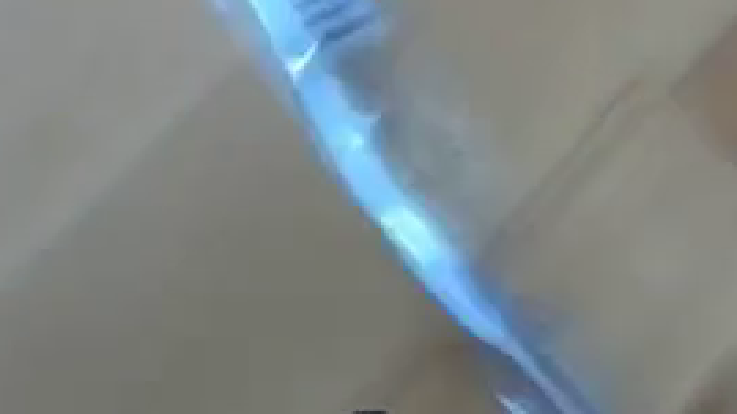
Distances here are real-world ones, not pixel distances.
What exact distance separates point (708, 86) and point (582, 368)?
53mm

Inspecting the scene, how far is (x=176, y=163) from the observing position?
14.3cm

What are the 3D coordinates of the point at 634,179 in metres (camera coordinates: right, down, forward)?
(0.044, -0.005, 0.145)

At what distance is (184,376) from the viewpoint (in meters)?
0.138

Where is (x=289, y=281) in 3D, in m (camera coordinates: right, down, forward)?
(-0.012, 0.011, 0.140)

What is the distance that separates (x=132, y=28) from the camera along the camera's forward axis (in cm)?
14.5

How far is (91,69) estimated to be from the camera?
144 mm

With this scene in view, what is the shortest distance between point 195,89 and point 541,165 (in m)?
0.054

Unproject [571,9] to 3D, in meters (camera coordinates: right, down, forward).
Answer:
(0.034, -0.033, 0.148)

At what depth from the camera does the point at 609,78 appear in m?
0.147

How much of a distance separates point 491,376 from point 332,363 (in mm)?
25

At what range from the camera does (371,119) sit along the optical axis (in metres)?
0.144

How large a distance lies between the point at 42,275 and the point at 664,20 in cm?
10.5

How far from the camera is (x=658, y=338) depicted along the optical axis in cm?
14.1

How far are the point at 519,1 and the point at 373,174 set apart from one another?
3.8cm

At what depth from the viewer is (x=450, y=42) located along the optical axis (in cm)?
14.7

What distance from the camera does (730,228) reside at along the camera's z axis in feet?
0.472

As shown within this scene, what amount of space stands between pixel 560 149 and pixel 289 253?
0.046 metres
